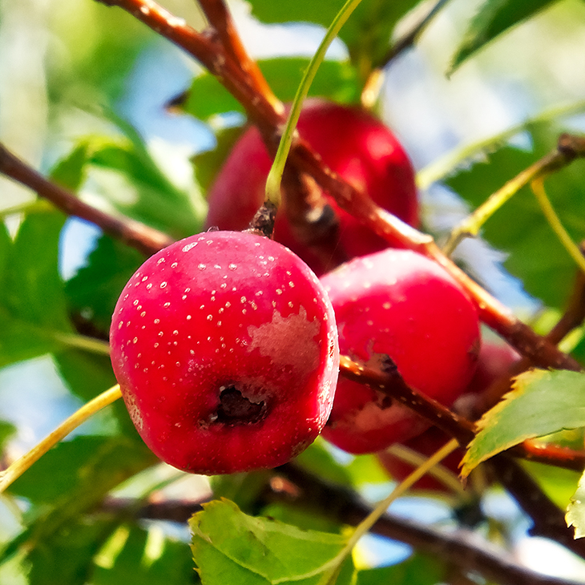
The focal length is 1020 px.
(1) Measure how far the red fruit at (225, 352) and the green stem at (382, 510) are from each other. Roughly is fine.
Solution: 36 mm.
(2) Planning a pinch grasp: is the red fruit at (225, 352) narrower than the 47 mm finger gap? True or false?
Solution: True.
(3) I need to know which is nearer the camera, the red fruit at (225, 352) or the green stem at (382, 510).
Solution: The red fruit.
